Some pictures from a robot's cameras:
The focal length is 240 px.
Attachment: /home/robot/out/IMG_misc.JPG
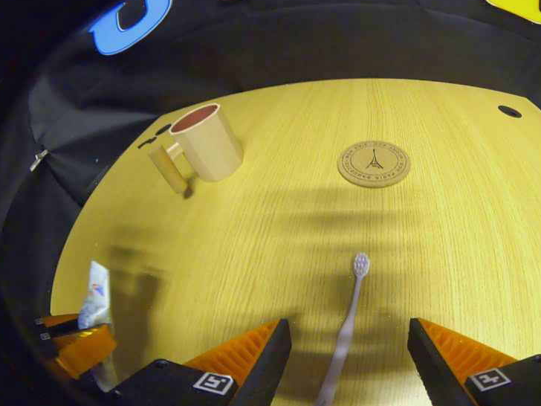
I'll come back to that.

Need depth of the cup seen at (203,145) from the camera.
0.302 m.
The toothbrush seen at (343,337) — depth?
0.154 m.
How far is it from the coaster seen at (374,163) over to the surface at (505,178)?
0.181 m.
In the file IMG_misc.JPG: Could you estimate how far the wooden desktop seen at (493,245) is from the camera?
0.151 m.
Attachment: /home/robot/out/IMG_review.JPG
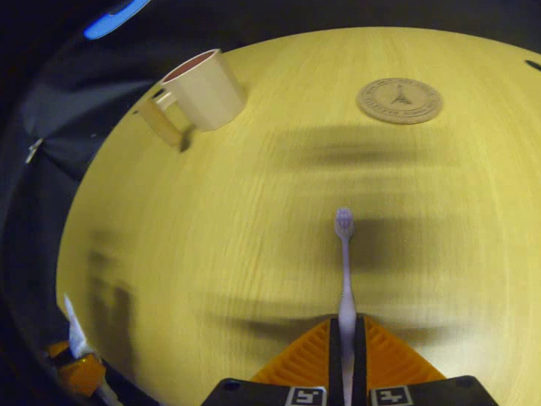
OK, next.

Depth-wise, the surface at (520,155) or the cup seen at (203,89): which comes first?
The surface at (520,155).
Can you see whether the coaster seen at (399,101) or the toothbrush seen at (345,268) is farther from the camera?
The coaster.
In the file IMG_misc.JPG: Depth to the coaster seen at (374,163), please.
0.269 m.
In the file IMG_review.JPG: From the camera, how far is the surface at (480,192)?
0.130 m.
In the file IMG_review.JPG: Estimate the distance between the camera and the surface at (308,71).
0.287 m.
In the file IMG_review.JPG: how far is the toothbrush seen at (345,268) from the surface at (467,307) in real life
0.091 m.
